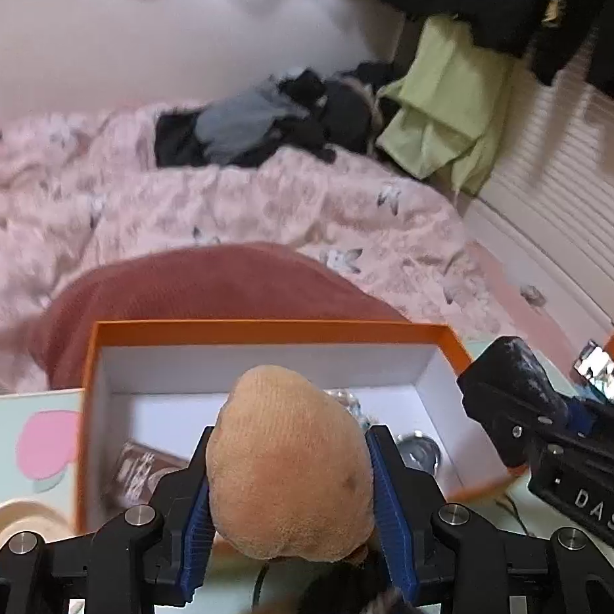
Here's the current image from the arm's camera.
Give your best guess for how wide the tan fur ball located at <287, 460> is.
1.6 in
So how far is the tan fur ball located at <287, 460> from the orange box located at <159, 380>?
7.0 in
